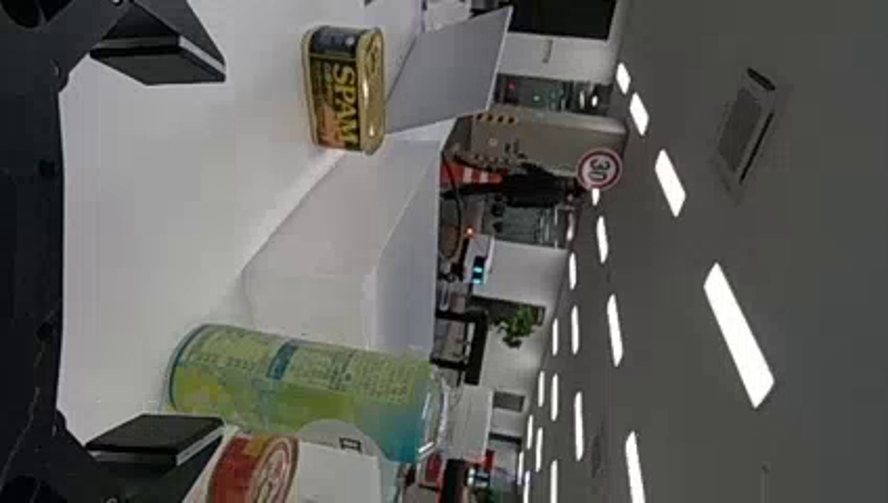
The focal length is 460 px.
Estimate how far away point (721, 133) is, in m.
3.995
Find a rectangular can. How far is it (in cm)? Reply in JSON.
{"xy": [344, 89], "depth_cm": 35.5}
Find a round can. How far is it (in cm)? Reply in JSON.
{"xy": [254, 472], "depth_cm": 31.0}
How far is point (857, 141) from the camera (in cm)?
245.0
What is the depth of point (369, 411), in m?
0.236
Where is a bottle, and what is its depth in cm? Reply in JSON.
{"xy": [304, 380], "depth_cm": 24.5}
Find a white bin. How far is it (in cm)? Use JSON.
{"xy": [315, 246], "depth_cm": 33.2}
